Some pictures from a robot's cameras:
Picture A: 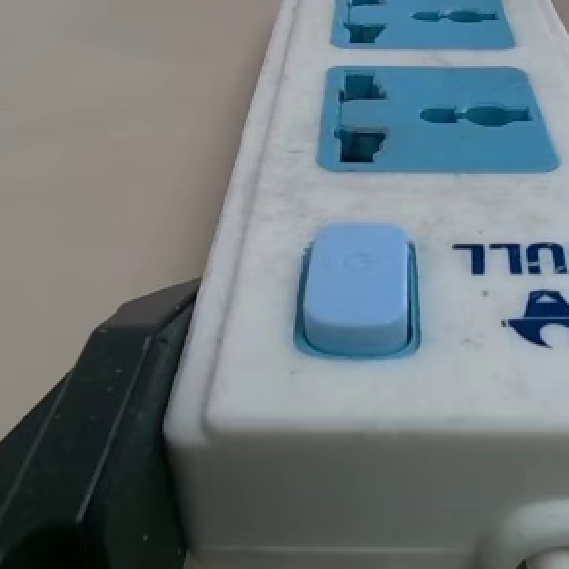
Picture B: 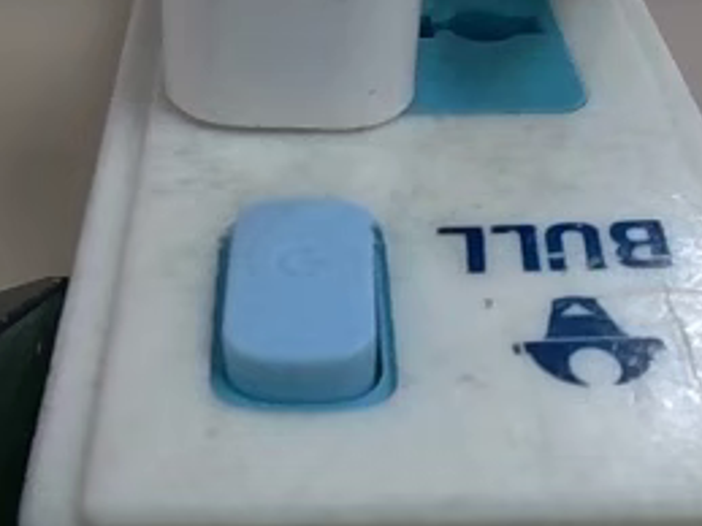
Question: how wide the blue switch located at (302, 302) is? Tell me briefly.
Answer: Approximately 0.5 inches.

